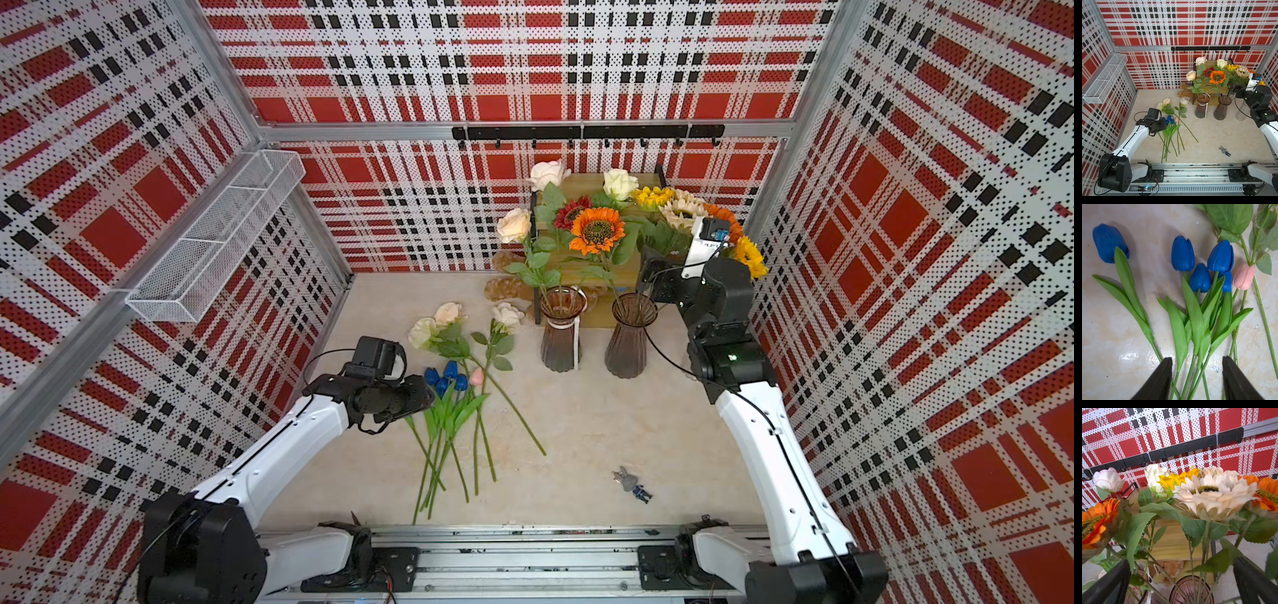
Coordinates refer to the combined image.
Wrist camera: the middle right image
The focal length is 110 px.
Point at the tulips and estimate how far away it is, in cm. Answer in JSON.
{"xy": [1182, 253], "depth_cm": 15.0}
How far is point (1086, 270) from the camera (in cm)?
14.6
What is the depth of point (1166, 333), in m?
0.181
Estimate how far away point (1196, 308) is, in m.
0.153
